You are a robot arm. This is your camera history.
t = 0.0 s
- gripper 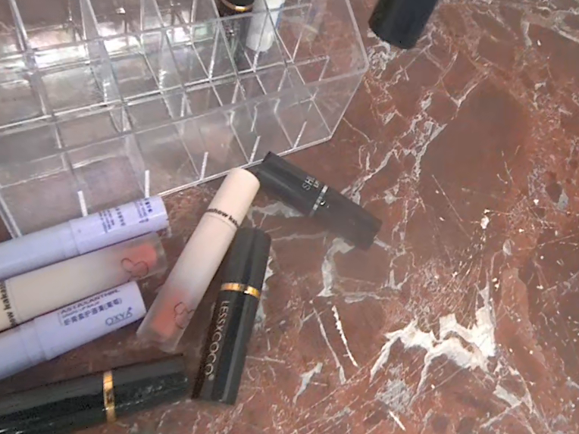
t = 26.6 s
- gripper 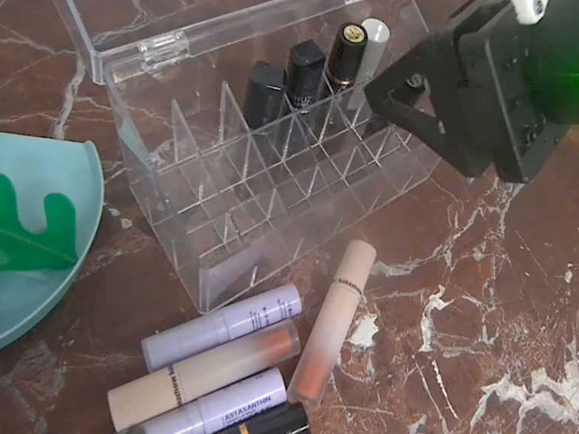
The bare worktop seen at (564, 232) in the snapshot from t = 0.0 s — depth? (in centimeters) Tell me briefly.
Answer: That's 34.4 cm.
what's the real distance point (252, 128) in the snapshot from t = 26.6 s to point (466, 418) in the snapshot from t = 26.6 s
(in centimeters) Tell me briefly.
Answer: I'd say 20.1 cm.
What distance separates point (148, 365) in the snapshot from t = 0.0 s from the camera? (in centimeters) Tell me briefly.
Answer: 24.1 cm.
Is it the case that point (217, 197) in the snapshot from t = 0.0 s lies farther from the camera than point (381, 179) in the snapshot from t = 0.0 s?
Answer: No.
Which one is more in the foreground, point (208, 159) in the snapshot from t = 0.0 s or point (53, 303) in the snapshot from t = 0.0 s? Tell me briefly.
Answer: point (53, 303) in the snapshot from t = 0.0 s
